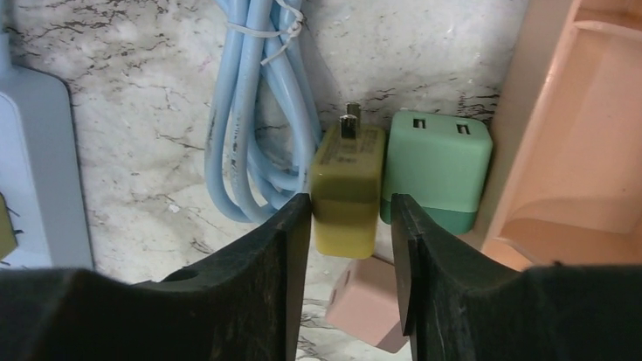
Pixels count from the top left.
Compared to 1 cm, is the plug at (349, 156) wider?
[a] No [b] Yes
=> b
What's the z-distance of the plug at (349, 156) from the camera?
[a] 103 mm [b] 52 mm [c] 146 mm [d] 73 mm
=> c
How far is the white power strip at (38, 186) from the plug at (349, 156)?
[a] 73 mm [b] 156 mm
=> b
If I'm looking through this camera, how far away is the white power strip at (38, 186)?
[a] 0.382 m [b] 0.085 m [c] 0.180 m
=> c
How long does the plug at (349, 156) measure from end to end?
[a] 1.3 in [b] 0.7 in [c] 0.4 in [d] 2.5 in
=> d
